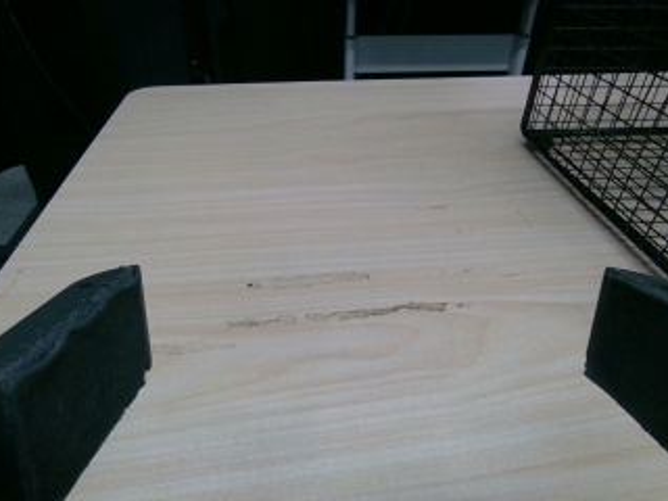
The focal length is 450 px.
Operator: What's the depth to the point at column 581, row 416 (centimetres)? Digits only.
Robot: 16.0
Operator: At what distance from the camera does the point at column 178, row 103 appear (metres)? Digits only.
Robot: 0.437
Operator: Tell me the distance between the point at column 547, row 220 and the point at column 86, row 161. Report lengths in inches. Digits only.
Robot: 12.7
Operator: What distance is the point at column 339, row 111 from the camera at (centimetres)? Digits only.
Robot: 41.3
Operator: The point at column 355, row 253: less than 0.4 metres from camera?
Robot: yep
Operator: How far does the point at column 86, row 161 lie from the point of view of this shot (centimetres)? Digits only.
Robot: 33.5
